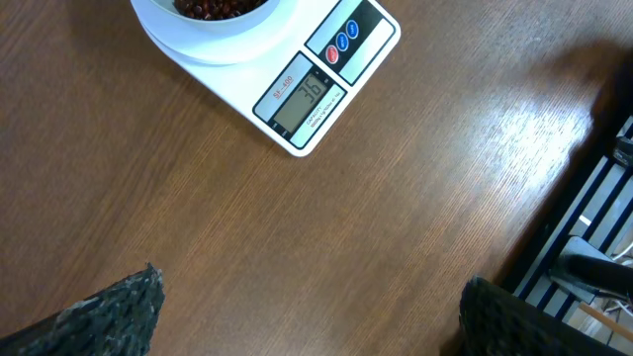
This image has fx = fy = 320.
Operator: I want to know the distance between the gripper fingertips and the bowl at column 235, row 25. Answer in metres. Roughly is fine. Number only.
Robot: 0.20
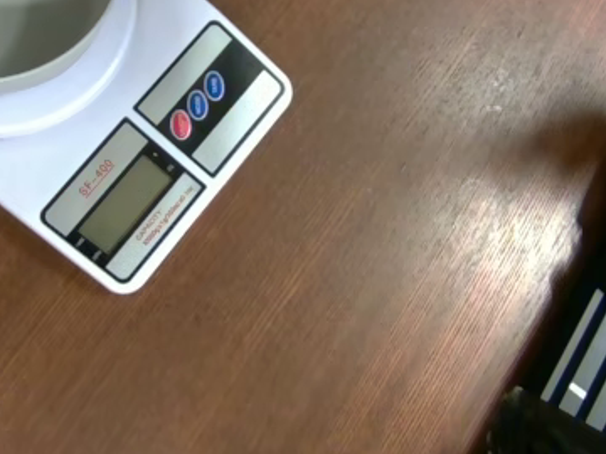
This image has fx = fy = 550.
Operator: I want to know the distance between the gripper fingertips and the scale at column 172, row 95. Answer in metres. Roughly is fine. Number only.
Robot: 0.22
